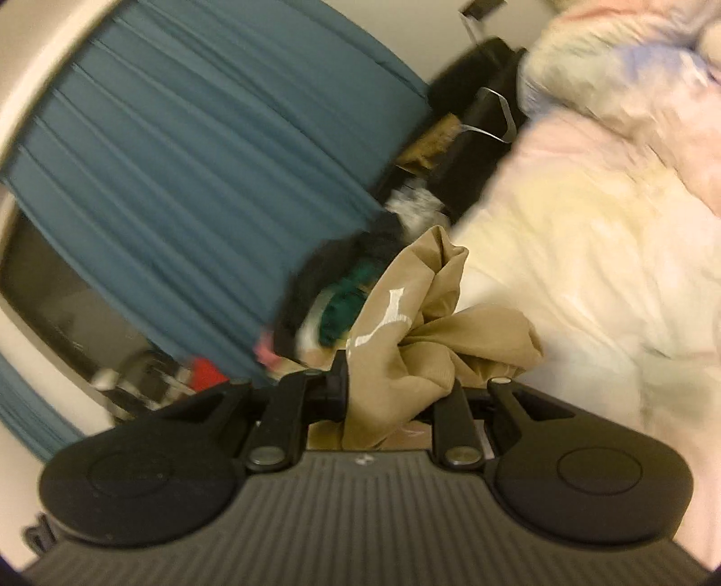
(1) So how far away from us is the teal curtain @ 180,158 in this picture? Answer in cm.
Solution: 121.8
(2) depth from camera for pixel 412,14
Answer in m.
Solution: 1.067
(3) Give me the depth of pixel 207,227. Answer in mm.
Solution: 1304
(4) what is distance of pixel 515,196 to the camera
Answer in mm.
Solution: 396
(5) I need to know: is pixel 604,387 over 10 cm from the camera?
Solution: Yes
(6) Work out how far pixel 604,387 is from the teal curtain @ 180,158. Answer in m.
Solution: 1.542
